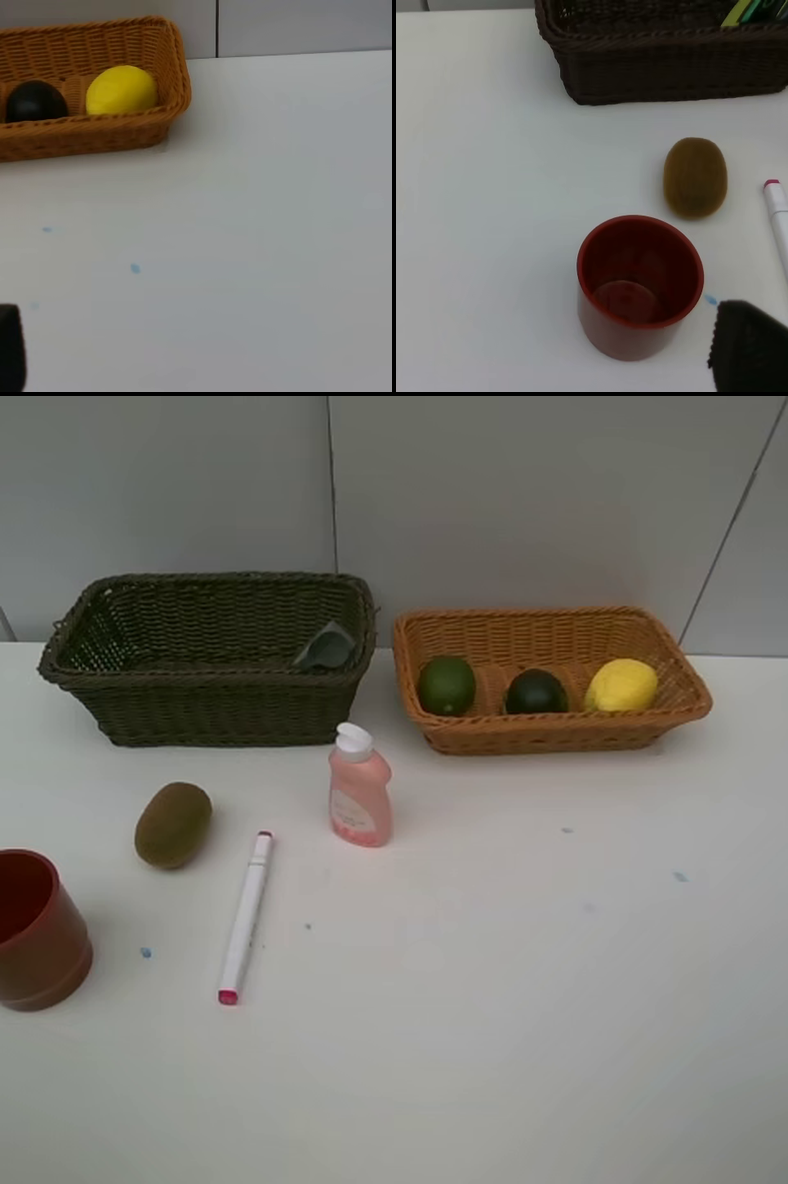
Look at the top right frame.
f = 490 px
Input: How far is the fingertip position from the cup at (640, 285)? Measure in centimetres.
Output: Approximately 29.9 centimetres
